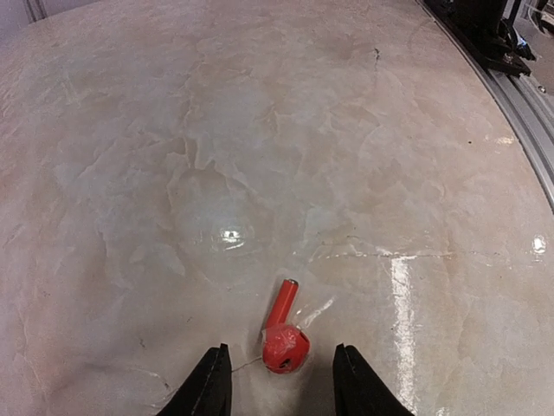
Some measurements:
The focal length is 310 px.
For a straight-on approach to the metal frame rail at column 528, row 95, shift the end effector 23 cm to the right and 9 cm up.
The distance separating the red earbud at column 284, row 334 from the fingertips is 1 cm.
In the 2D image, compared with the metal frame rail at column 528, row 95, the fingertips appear lower.
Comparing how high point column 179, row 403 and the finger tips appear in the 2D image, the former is lower.
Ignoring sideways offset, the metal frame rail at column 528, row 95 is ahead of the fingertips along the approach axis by 16 cm.
